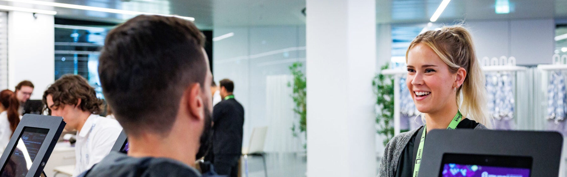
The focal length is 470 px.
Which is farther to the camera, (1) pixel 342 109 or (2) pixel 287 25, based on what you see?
(2) pixel 287 25

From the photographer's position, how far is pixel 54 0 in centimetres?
687

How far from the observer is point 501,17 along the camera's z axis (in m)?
8.71

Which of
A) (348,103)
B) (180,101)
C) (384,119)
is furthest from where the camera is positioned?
(384,119)

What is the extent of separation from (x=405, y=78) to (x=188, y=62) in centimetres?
457

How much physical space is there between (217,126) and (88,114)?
2455mm

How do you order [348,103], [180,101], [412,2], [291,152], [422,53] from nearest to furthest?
[180,101] < [422,53] < [348,103] < [412,2] < [291,152]

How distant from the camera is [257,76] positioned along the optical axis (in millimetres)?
10101

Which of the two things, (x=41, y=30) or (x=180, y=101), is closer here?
(x=180, y=101)

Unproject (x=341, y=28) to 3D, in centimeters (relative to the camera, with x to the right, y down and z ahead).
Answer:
(56, -58, 456)

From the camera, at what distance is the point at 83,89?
8.98ft

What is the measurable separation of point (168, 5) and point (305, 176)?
11.1 ft

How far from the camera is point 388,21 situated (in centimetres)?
951

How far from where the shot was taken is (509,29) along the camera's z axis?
9029mm

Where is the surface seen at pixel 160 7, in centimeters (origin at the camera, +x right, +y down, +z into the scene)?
(-194, -128, 747)

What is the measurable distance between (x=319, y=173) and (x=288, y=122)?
4286 mm

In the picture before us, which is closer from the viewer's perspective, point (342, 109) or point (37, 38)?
point (342, 109)

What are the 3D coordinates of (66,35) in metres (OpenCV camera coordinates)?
(-4.04, -0.99, 8.78)

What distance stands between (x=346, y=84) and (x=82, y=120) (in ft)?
8.31

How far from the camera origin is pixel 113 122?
2.63 m

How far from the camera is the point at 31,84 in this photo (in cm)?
534

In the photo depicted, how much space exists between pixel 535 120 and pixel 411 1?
8.12 feet

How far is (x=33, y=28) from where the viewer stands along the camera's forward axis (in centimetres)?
788
